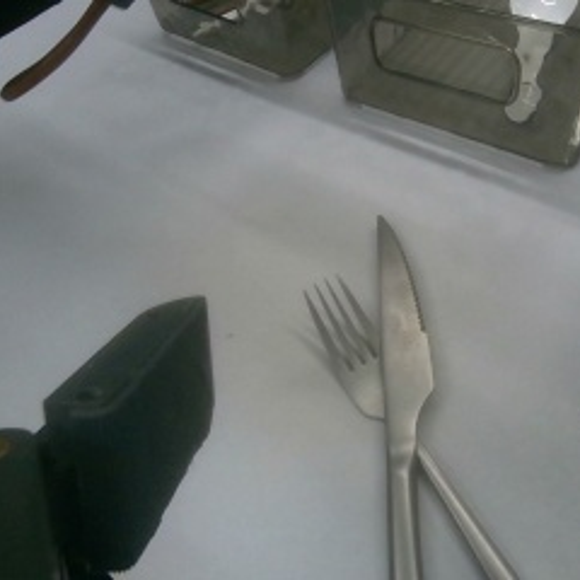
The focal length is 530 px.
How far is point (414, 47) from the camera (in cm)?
26.8
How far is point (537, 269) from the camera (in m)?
0.242
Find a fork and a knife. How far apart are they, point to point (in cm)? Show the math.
Fork: pixel (354, 341), depth ≈ 23.4 cm
Knife: pixel (407, 368), depth ≈ 21.4 cm
Offset across the image ≈ 2.3 cm
Depth offset = 23.4 − 21.4 = 2.0 cm
Total distance = √(offset across the image² + depth offset²) = √(2.3² + 2.0²) = 3.0 cm
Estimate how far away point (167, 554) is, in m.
0.195
